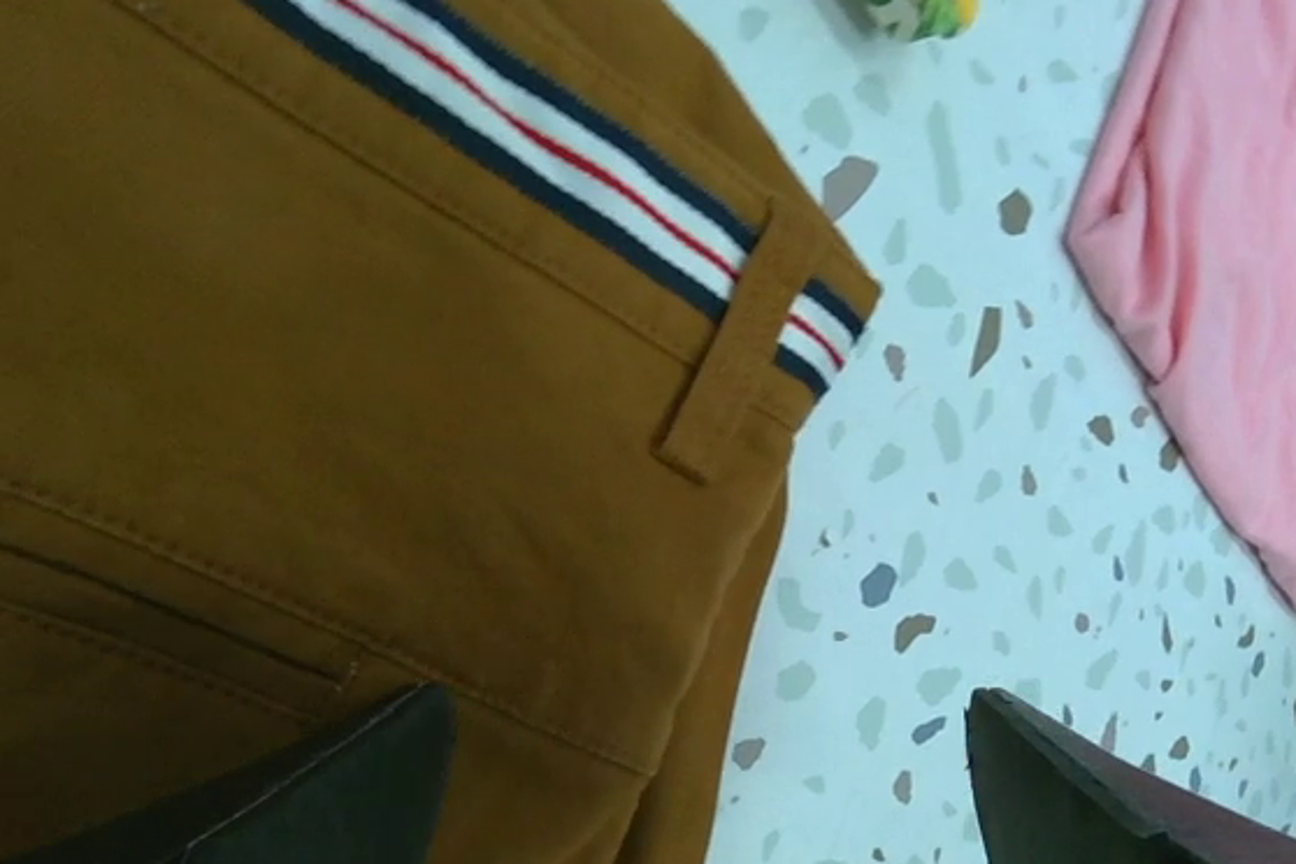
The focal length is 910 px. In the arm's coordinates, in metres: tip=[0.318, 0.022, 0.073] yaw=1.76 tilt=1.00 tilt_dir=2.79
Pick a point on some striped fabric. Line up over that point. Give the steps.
Striped fabric: at (393, 38)
Going straight down, the gripper lands at: (625, 683)
Gap right in the image ≈ -0.044 m
Gap up in the image ≈ 0.099 m
Image right, in the arm's axes = (cos(yaw), sin(yaw)) = (cos(1.76), sin(1.76)) = (-0.188, 0.982)
Image up, in the arm's axes = (-sin(yaw), cos(yaw)) = (-0.982, -0.188)
Move = gap right · image right + gap up · image up = -0.044 · (-0.188, 0.982) + 0.099 · (-0.982, -0.188) = (-0.089, -0.062) m
New position = tip + move = (0.318, 0.022) + (-0.089, -0.062) = (0.229, -0.040) m
Length of the move = √((-0.089)² + (-0.062)²) = 0.108 m
Lined up before moving (within 0.02 m)? 0.108 ≥ 0.02, so no
